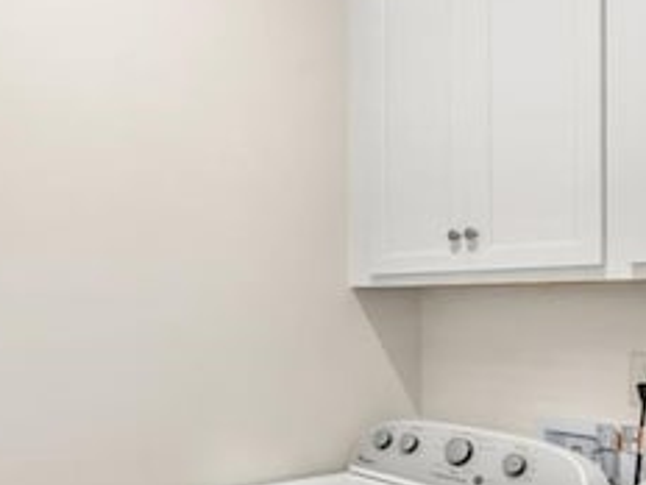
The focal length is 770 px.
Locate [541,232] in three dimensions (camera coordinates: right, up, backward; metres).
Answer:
(0.44, 0.01, -1.83)

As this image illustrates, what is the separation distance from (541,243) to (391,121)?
531 millimetres

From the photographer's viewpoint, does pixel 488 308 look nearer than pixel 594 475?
No

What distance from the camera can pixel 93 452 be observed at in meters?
1.64

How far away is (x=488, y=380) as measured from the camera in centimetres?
226

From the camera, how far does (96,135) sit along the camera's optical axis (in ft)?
5.55

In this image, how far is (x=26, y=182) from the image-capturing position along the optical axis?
5.15 feet

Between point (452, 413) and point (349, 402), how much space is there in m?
0.32

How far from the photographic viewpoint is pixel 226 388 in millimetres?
1903

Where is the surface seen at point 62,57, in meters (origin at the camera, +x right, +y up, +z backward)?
(-0.58, 0.41, -1.65)

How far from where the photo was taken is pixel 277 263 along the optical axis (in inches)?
80.3

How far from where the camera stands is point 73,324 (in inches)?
63.9

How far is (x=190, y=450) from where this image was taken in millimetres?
1818

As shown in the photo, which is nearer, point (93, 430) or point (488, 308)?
point (93, 430)

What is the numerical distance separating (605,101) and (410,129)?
0.48 meters

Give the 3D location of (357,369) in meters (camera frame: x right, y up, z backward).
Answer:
(0.08, -0.36, -2.23)

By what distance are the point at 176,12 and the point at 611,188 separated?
1020 mm

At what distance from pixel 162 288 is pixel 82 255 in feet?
0.73

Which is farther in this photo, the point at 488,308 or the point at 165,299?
the point at 488,308

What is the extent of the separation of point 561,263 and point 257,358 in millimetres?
718

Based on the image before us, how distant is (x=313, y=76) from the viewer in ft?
7.12
